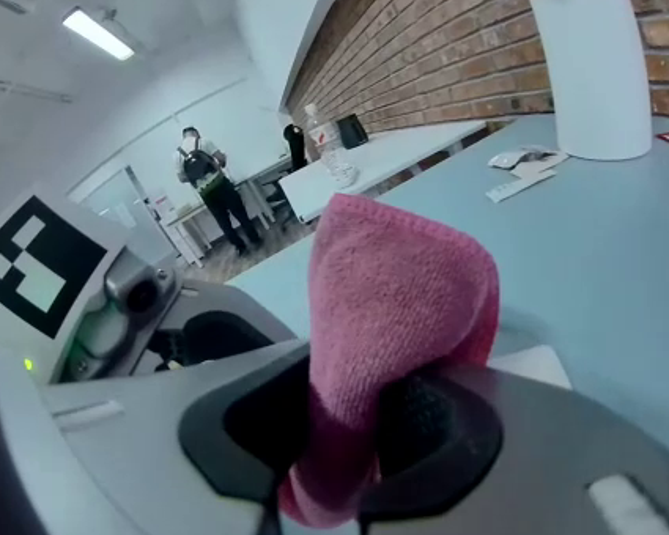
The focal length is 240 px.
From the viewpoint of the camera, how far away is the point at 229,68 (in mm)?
2536

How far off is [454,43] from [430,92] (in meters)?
0.211

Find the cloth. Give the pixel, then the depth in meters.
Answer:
[397, 287], 0.083 meters

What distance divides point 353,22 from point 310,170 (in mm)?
725

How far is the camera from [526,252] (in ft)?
0.516

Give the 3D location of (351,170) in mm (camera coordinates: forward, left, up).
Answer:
(563, -43, 244)

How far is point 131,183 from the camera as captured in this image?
295.6 cm

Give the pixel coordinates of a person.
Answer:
(202,169)

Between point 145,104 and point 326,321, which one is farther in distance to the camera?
point 145,104

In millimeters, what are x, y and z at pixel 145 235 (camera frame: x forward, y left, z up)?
(3368, 3144, 420)

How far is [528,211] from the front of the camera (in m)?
0.187

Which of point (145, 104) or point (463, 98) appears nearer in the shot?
point (463, 98)

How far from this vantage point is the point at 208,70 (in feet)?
8.147

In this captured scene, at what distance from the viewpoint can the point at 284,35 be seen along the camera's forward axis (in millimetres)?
1124

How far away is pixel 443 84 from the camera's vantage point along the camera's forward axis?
1.891ft

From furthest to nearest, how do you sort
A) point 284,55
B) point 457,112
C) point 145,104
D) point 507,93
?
point 145,104, point 284,55, point 457,112, point 507,93

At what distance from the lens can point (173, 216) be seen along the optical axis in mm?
3094

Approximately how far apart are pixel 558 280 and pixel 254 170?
369.6 cm

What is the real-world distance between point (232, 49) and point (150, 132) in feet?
5.740
